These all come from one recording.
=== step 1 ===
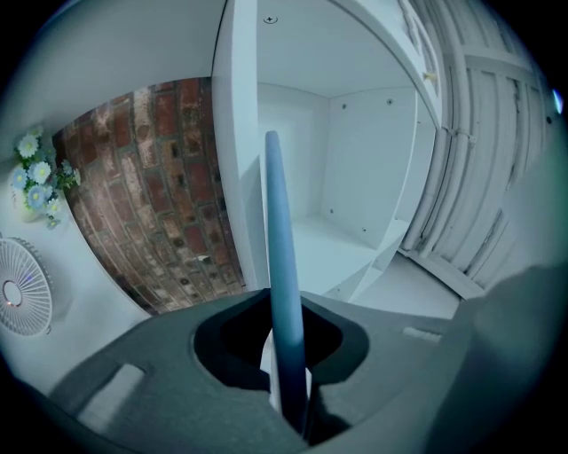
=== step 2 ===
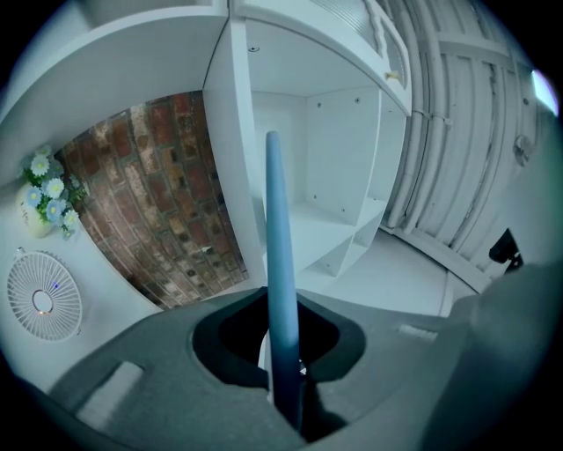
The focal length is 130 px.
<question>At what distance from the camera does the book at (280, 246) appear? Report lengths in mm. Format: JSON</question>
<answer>{"result_mm": 94}</answer>
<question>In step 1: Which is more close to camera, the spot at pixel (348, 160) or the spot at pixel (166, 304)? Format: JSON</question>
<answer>{"result": "spot at pixel (348, 160)"}</answer>
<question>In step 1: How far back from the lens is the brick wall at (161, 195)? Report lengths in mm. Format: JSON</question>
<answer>{"result_mm": 277}</answer>
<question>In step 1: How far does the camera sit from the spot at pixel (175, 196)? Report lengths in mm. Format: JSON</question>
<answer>{"result_mm": 299}</answer>
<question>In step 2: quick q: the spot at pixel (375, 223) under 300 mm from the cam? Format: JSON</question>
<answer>{"result": false}</answer>
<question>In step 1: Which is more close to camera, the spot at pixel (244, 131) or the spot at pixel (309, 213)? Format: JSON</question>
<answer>{"result": "spot at pixel (244, 131)"}</answer>
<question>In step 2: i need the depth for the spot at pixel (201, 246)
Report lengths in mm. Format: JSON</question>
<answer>{"result_mm": 456}</answer>
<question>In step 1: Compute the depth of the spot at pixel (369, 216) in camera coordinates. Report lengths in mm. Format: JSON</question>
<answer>{"result_mm": 313}</answer>
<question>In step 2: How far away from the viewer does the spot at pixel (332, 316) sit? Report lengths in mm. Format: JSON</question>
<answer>{"result_mm": 62}</answer>
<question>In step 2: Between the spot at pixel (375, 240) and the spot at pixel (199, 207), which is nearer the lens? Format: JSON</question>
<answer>{"result": "spot at pixel (199, 207)"}</answer>
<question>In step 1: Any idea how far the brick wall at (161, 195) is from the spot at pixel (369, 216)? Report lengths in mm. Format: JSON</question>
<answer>{"result_mm": 550}</answer>
